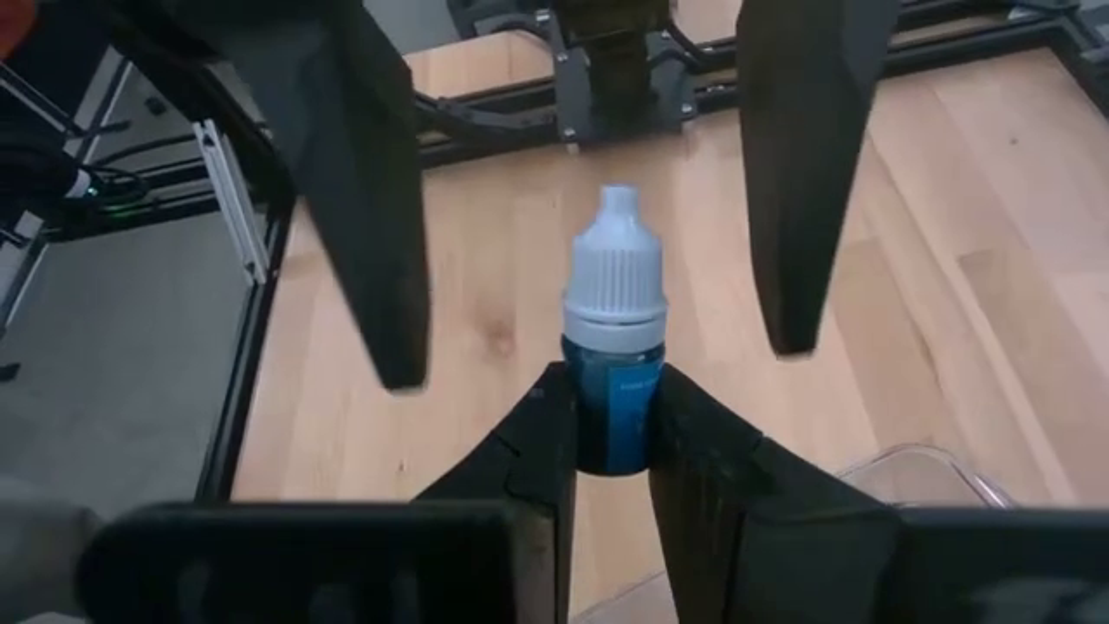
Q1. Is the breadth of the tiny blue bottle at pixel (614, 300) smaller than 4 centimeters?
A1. Yep.

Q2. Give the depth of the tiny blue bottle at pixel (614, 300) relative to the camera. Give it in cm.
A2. 9.2 centimeters.

